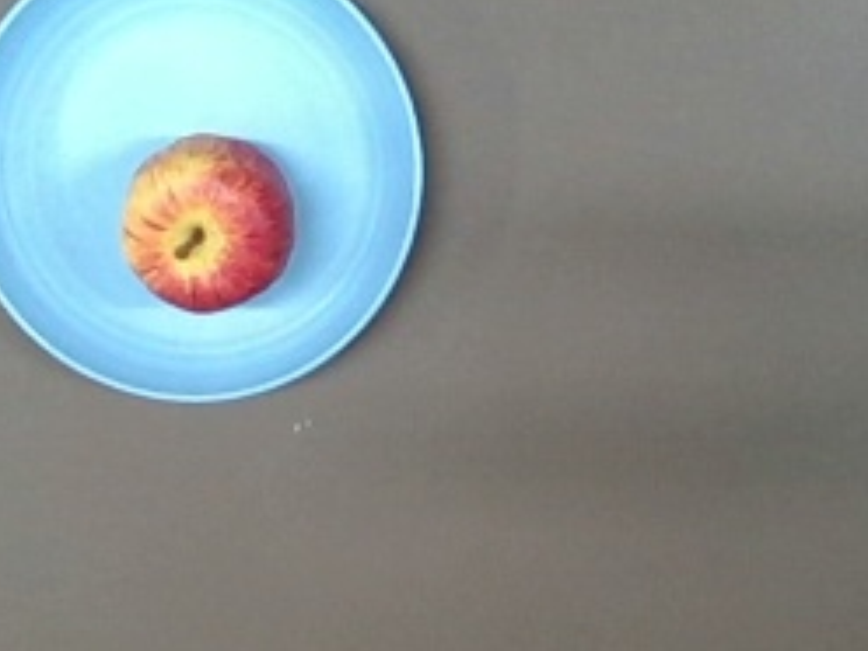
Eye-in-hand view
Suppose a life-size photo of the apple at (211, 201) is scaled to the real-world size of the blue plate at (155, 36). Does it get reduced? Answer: no
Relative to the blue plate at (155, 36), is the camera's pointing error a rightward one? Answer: yes
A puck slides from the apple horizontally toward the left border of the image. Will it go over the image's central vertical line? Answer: no
